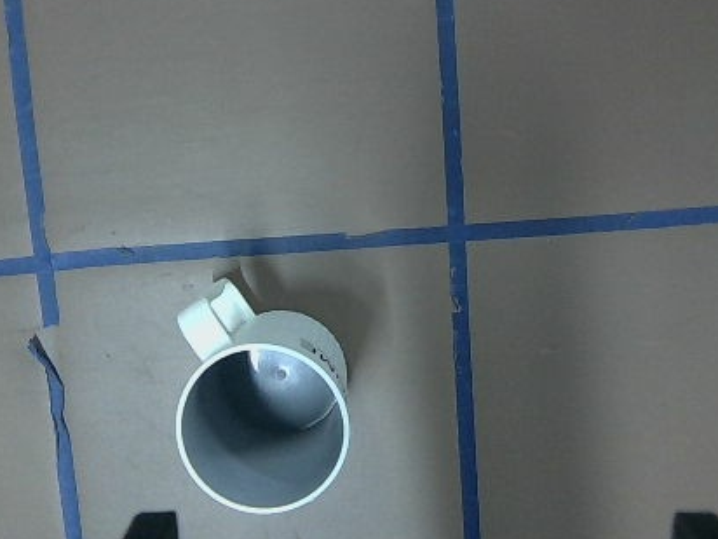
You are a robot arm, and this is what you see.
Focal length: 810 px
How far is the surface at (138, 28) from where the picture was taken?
45.4 centimetres.

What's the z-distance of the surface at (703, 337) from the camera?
48.0 centimetres.

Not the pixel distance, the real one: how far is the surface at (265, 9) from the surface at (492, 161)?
15.5 centimetres.

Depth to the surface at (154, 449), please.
49.1 centimetres.

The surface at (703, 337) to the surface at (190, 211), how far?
31.1 centimetres.

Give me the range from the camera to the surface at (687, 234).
47.1 centimetres.

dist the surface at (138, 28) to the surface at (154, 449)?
24.8 centimetres.

